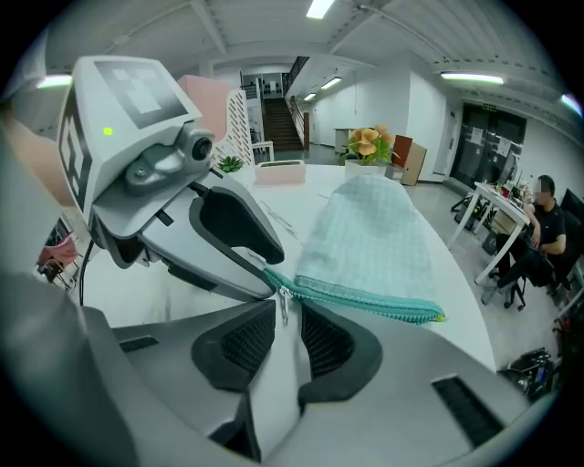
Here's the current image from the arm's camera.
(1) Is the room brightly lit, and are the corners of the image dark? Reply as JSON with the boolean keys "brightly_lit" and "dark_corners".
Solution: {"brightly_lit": true, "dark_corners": true}
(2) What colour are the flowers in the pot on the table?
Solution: The flowers are orange.
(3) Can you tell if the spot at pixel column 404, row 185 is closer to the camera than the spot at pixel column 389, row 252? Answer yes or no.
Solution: No.
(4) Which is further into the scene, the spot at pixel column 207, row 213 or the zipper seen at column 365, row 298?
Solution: spot at pixel column 207, row 213
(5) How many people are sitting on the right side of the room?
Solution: Just one person.
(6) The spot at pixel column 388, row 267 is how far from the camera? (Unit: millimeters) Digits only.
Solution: 112
